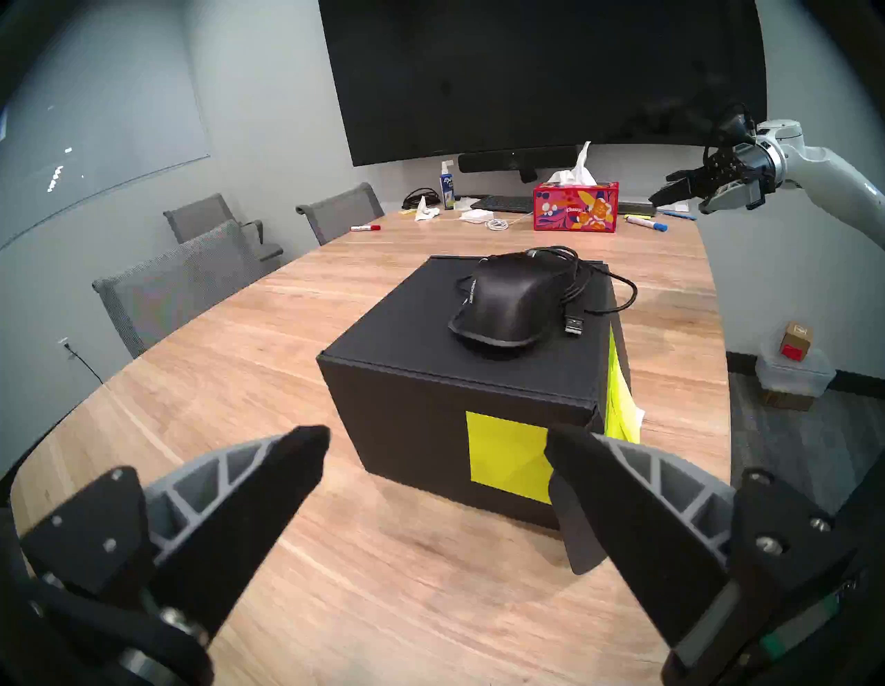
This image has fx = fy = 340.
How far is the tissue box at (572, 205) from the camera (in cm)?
90.4
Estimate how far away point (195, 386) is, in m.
0.531
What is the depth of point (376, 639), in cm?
21.8
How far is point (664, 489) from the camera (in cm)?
7.4
